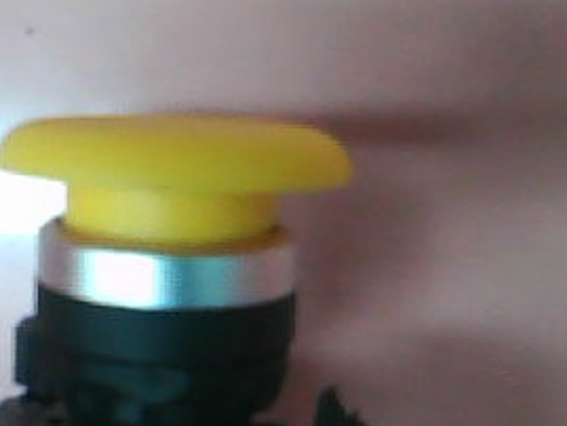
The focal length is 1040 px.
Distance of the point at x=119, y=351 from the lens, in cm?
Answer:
Around 10.2 cm.
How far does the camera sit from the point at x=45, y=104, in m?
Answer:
I'd say 0.164 m.
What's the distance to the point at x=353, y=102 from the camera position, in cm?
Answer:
I'd estimate 16.7 cm.
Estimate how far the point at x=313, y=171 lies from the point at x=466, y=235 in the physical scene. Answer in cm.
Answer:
Close to 6.6 cm.
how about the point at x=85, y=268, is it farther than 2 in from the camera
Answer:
yes
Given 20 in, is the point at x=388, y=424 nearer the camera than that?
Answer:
yes
